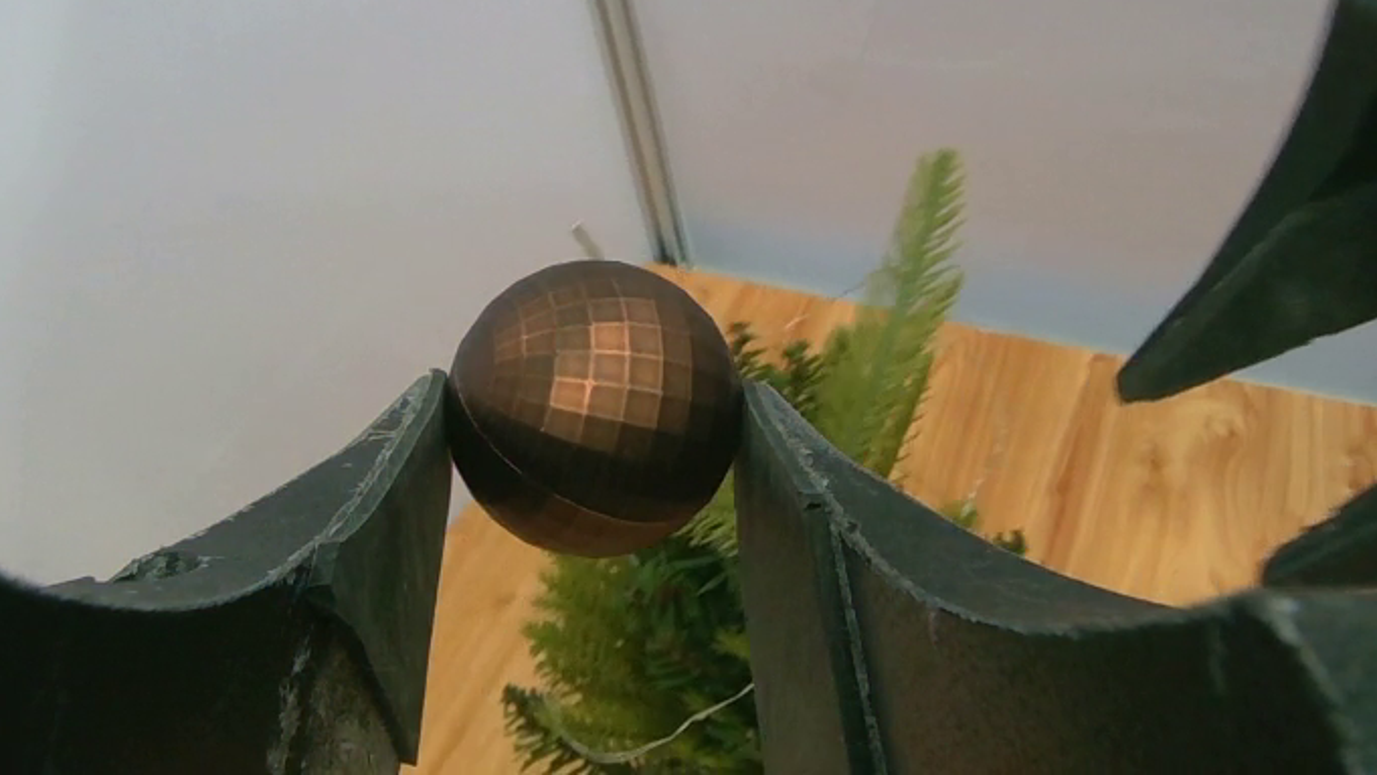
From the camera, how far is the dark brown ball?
Looks like 4.8 inches.
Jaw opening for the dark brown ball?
Roughly 1.8 inches.
